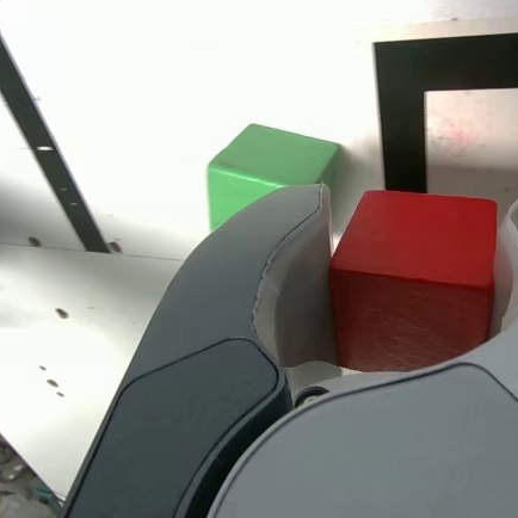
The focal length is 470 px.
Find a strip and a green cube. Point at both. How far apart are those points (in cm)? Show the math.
Strip: at (25, 112), depth ≈ 23.3 cm
Green cube: at (271, 168), depth ≈ 17.1 cm
Offset across the image ≈ 13.7 cm
Depth offset = 23.3 − 17.1 = 6.2 cm
Distance = √(offset across the image² + depth offset²) = √(13.7² + 6.2²) = 15.0 cm
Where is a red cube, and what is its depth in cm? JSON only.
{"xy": [417, 273], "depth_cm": 10.9}
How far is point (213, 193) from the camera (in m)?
0.175
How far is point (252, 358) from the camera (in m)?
0.072
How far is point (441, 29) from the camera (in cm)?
15.7
